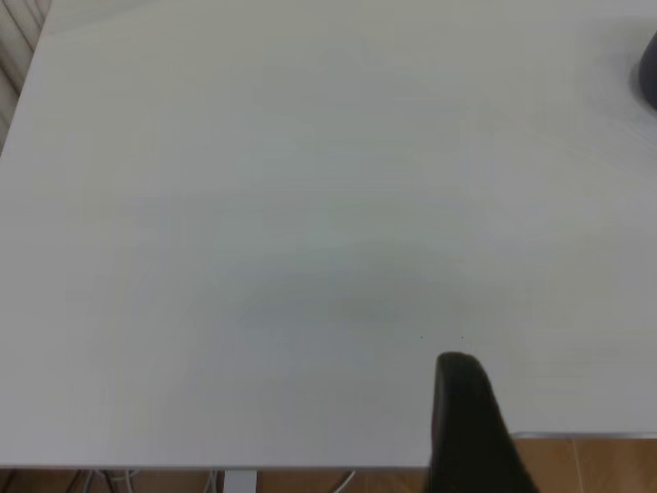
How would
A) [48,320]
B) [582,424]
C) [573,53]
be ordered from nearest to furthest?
1. [582,424]
2. [48,320]
3. [573,53]

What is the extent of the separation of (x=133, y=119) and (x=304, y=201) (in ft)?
0.637

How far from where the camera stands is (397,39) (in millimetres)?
650

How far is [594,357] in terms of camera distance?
47.8cm

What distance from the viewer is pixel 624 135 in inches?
22.78

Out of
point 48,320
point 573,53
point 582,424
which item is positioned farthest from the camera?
point 573,53

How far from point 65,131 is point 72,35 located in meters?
0.132

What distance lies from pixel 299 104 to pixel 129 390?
308 millimetres

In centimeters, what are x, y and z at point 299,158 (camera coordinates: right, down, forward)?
(-3.4, -8.9, 58.2)

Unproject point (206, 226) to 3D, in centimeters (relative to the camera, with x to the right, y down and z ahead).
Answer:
(-11.3, -2.4, 55.1)

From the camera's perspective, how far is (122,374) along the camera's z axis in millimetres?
490

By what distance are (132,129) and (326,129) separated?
0.186 meters

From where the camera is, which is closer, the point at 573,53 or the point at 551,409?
the point at 551,409

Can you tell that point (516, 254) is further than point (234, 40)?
No

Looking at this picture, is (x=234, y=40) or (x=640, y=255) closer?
(x=640, y=255)

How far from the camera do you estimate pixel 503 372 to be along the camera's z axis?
1.563 ft

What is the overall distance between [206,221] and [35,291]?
15.1cm

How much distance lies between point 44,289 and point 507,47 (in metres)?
0.490

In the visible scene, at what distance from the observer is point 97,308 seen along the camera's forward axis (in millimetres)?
518

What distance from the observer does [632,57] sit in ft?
2.049

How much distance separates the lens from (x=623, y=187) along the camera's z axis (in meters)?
0.551

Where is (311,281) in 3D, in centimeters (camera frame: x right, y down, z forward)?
(-2.0, 2.3, 52.1)

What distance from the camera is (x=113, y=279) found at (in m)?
0.530
